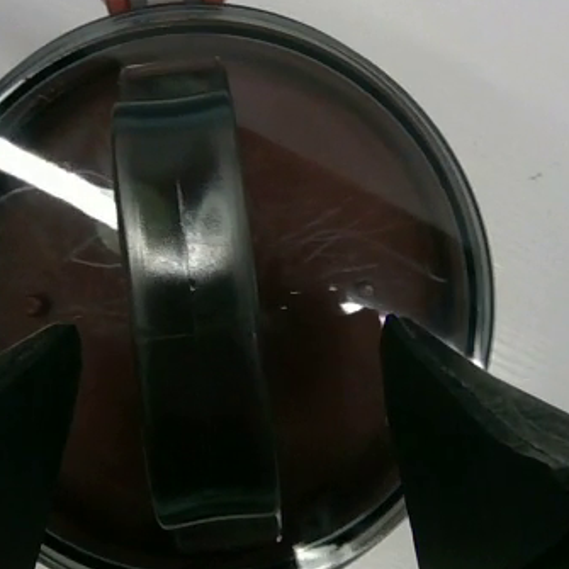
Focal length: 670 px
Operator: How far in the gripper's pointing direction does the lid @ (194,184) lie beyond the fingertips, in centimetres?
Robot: 0.8 cm.
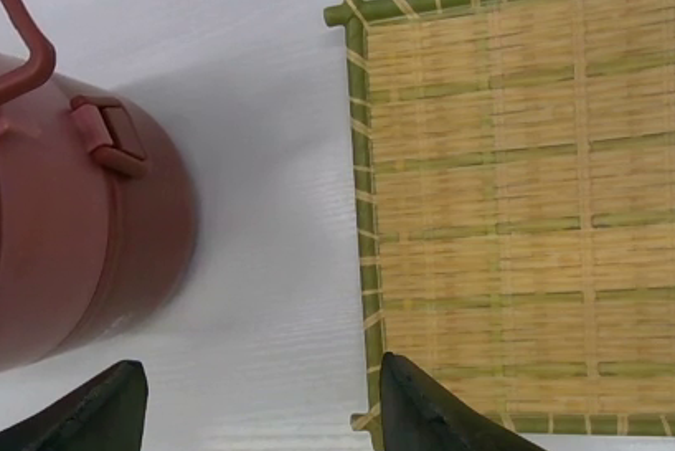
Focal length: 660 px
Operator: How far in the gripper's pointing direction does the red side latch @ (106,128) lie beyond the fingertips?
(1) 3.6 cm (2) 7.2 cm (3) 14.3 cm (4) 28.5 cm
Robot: 3
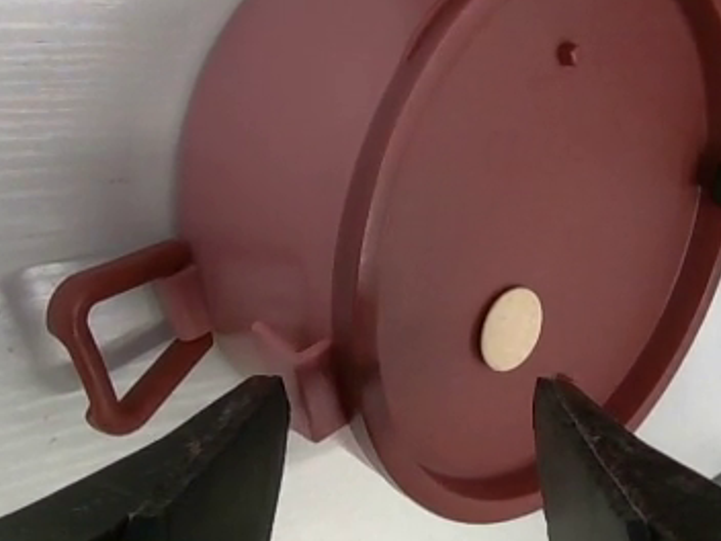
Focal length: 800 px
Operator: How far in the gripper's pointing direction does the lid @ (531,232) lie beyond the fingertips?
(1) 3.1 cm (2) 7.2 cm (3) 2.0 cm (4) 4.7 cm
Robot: 4
